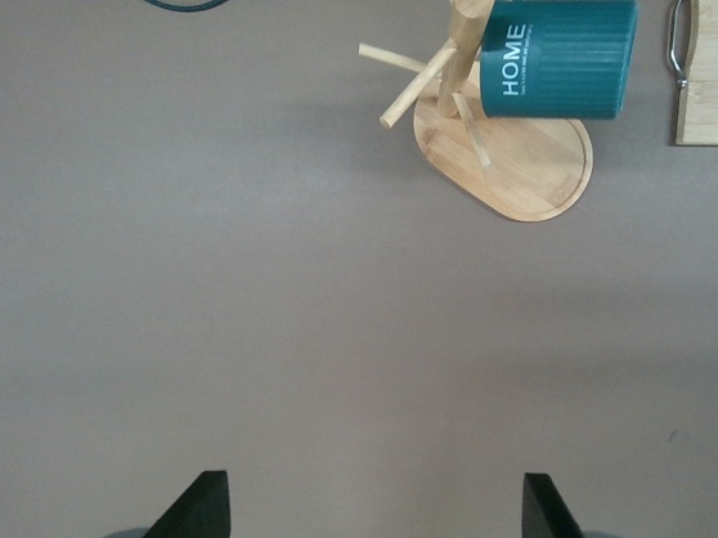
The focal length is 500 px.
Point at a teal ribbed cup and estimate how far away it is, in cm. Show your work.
Location: (555, 57)
Edge pixels: (480, 59), (629, 59)
Apparent size = 629 - 480 = 149 px
Real size ≈ 9.9 cm
Depth = focal length * real size / apparent size = 500 * 9.9 / 149 = 33.2 cm
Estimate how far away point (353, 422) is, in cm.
65.0
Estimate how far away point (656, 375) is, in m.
0.628
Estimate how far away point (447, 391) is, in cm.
63.9
